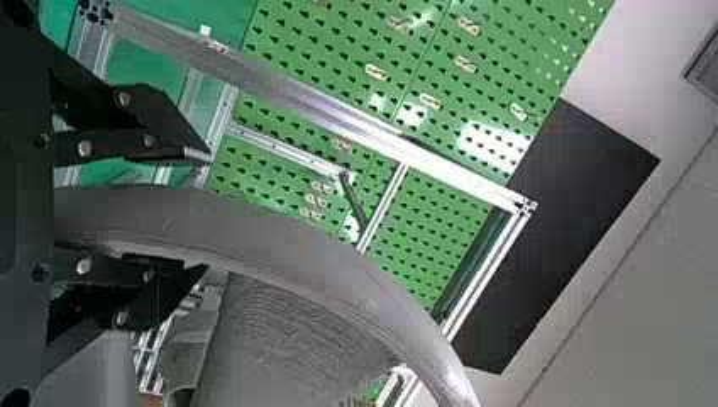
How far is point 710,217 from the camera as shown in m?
1.493

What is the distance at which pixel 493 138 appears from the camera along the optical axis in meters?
1.262

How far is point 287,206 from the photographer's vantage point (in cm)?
121.9

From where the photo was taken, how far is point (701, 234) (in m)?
1.501

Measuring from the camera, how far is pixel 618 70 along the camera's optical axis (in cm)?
134.2

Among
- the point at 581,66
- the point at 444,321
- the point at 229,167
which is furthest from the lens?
the point at 581,66

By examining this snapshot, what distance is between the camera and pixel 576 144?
1388mm

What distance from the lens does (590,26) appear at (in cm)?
118.3

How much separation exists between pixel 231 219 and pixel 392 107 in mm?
1112

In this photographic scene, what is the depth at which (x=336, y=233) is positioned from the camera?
4.211ft

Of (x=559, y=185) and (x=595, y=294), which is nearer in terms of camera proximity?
(x=559, y=185)

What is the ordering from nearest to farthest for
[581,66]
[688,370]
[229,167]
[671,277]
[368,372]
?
[368,372] < [229,167] < [581,66] < [688,370] < [671,277]

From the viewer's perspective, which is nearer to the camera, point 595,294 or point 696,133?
point 696,133

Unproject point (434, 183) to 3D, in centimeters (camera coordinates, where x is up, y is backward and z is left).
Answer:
(7.8, -128.2, -26.8)

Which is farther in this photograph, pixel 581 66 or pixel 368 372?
pixel 581 66

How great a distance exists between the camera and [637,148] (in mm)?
1447

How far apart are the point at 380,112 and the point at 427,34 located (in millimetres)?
271

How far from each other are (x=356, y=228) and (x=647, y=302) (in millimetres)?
1361

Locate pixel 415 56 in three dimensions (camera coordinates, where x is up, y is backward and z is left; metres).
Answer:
(0.462, -1.128, -0.179)

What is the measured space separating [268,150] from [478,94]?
704 millimetres

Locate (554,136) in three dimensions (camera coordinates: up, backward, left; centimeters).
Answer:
(26.0, -135.6, -73.3)

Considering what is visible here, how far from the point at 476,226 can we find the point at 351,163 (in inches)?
21.29

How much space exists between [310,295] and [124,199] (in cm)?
6.5
